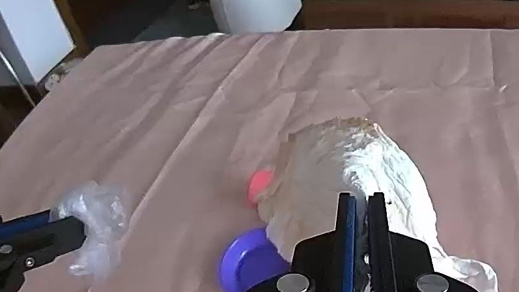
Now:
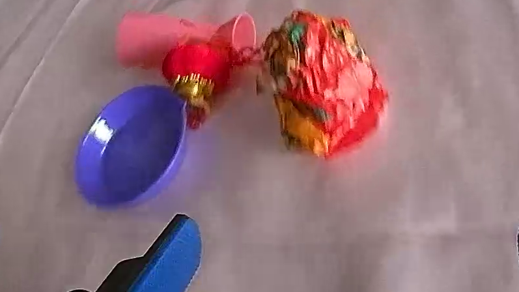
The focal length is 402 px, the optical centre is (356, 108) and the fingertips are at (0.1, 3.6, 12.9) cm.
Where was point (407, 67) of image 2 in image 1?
[449, 241]
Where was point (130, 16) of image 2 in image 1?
[241, 164]
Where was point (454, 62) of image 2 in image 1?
[477, 238]
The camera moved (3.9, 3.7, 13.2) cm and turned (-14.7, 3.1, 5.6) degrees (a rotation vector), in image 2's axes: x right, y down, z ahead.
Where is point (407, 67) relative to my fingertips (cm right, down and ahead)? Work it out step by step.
Same point in image 1: (449, 241)
Lens distortion: too large to triangulate
Depth ≈ 20.2 cm
Right of the camera = (x - centre x) * depth / focal length = (407 - 356) * 20.2 / 402 = 2.6 cm
Down from the camera = (y - centre y) * depth / focal length = (67 - 108) * 20.2 / 402 = -2.1 cm
Offset = (right, down, depth) - fingertips = (2.6, -2.1, 20.2) - (0.1, 3.6, 12.9) = (2.5, -5.7, 7.3) cm
If I closed now, would that point be between the fingertips? no
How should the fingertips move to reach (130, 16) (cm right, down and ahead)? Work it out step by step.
Same point in image 1: (241, 164)
Lens distortion: too large to triangulate
Depth ≈ 22.2 cm
Right of the camera ≈ -14.4 cm
Down from the camera ≈ -5.9 cm
Offset = (right, down, depth) - fingertips = (-14.4, -5.9, 22.2) - (0.1, 3.6, 12.9) = (-14.5, -9.5, 9.3) cm
If I closed now, would that point be between the fingertips? no
